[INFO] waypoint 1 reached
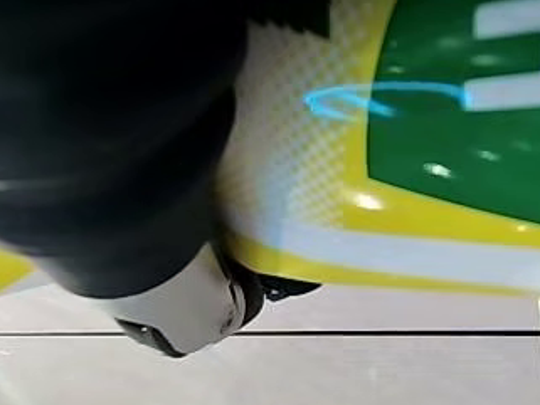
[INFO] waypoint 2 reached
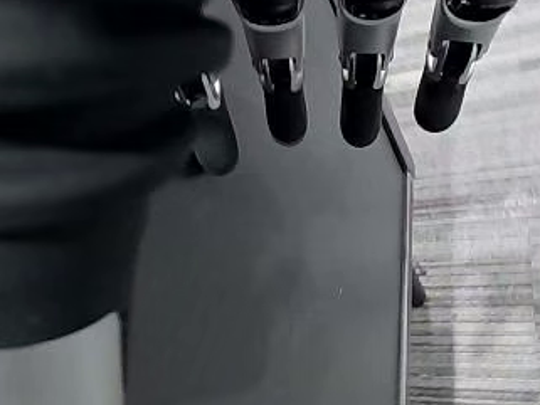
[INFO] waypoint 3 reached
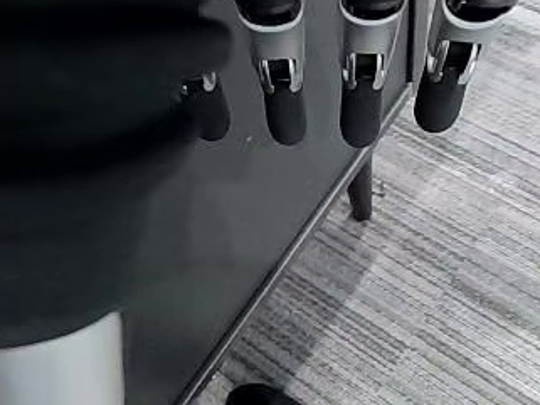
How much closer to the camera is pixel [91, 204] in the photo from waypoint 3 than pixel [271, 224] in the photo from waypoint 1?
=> 2.9 cm
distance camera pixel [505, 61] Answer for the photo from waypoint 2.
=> 71.7 cm
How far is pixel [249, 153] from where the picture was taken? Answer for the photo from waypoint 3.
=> 27.5 cm
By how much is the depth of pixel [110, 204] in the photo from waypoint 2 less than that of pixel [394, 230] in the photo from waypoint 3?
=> 55.8 cm
